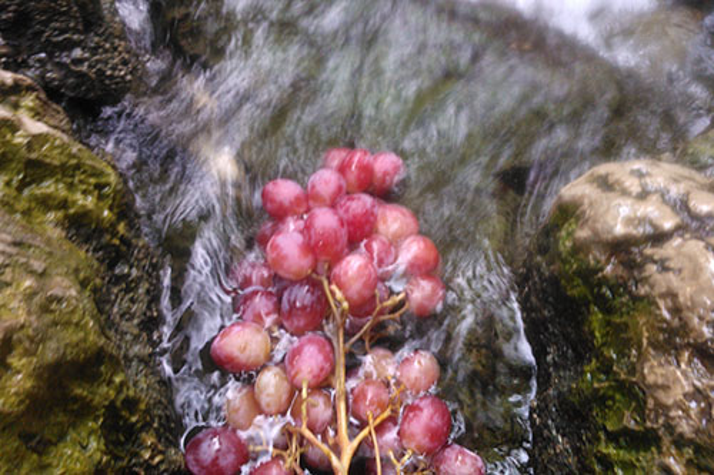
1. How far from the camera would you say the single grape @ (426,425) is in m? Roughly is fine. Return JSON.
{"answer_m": 0.23}
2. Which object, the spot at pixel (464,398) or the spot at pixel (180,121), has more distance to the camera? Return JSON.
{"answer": "spot at pixel (180,121)"}
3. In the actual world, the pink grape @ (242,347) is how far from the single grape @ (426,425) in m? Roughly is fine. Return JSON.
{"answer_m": 0.08}
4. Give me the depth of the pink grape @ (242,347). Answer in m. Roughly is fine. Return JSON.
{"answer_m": 0.25}
